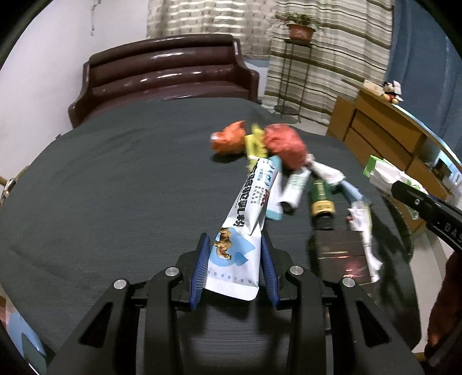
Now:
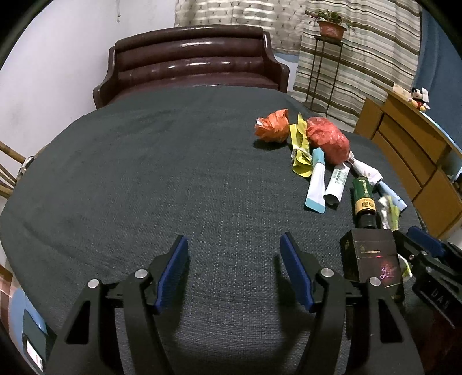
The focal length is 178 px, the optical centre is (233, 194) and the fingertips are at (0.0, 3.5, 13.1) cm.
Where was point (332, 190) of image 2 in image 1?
[287, 196]
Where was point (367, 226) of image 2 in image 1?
[324, 228]
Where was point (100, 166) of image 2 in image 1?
[76, 188]
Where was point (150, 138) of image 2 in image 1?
[122, 157]
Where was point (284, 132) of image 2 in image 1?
[240, 144]
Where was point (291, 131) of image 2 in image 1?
[247, 141]
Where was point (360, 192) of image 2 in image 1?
[315, 195]
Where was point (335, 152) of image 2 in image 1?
[291, 157]
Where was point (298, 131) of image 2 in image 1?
[254, 141]
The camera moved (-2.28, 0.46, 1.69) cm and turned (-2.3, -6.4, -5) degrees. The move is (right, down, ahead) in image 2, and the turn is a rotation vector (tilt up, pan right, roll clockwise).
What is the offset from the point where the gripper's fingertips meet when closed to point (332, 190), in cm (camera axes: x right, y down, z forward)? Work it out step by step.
In image 1: (287, 196)
Lens distortion: too large to triangulate
Depth by eye ≈ 15.9 cm
Right of the camera ≈ 10.0 cm
Down from the camera ≈ -0.4 cm
Offset = (right, down, depth) − fingertips = (10.0, -0.4, 15.9) − (0.0, 3.5, 13.1) = (10.0, -3.9, 2.8) cm
Between the fingers? no
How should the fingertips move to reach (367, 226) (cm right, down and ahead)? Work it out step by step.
In image 1: (324, 228)
Lens distortion: too large to triangulate
Depth by eye ≈ 12.5 cm
Right of the camera ≈ 12.1 cm
Down from the camera ≈ 2.9 cm
Offset = (right, down, depth) − fingertips = (12.1, 2.9, 12.5) − (0.0, 3.5, 13.1) = (12.1, -0.6, -0.6) cm
Between the fingers? no
